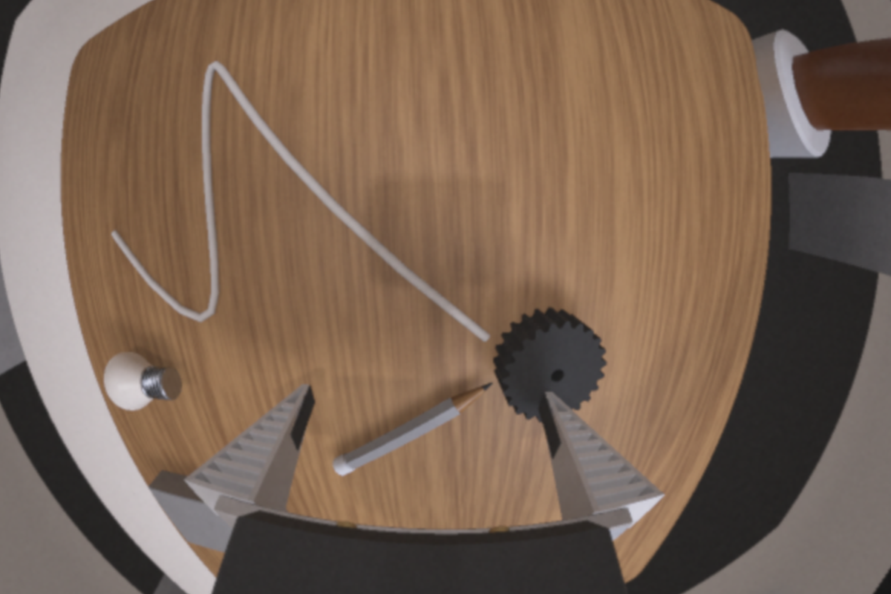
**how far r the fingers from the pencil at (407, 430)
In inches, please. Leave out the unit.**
1.1

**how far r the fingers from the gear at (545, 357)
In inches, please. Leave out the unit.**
1.9

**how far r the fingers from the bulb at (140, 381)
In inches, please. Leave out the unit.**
5.5

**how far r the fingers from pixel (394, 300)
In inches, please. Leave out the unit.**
1.6

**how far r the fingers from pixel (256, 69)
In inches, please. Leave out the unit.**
6.1

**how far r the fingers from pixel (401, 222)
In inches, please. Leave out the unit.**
2.7

